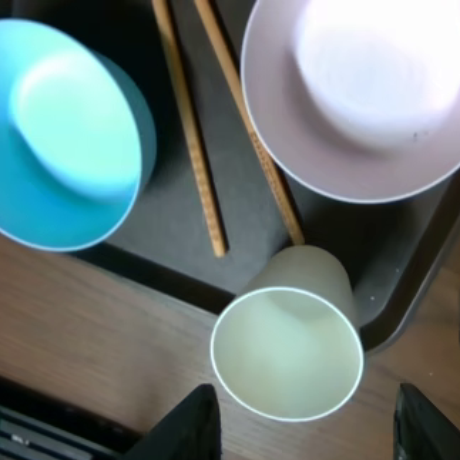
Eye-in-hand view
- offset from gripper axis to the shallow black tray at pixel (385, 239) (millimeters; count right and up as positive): +50, -38
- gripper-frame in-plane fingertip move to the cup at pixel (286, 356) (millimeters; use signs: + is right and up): -9, -96
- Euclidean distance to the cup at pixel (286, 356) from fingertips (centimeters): 17.9
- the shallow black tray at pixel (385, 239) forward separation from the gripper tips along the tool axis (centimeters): 18.9
